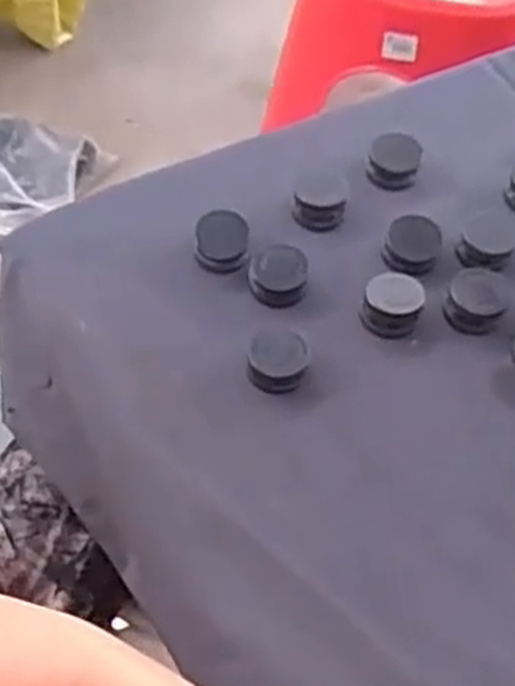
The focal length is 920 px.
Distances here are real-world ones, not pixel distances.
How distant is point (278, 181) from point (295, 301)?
9.2 cm

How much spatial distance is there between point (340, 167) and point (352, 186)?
0.080 feet

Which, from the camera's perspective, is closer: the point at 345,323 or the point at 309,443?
the point at 309,443

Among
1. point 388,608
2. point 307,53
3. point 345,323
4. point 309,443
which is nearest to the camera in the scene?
point 388,608

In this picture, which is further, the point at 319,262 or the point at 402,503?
the point at 319,262

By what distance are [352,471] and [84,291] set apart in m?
0.18

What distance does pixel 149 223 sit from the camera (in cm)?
56.6

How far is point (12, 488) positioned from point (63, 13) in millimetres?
1065

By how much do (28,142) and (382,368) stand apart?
0.85m

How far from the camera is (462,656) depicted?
424 millimetres

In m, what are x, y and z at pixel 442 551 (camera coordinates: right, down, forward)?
(0.090, 0.103, 0.454)

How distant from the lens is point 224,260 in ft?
1.81

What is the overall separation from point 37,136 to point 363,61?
0.43 metres

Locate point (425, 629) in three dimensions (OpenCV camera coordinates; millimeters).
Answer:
(78, 134, 429)

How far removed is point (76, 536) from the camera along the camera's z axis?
539 mm

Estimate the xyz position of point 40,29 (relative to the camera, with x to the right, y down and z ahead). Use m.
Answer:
(-0.324, -0.459, 1.405)

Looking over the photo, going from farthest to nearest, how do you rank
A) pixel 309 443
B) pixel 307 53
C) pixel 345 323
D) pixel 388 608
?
1. pixel 307 53
2. pixel 345 323
3. pixel 309 443
4. pixel 388 608

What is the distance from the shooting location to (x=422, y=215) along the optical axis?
1.951ft

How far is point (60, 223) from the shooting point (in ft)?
1.88

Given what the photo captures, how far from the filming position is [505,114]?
2.239 feet

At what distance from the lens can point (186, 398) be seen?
49.3cm

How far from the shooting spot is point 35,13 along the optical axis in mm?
1378

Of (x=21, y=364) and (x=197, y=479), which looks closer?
(x=197, y=479)
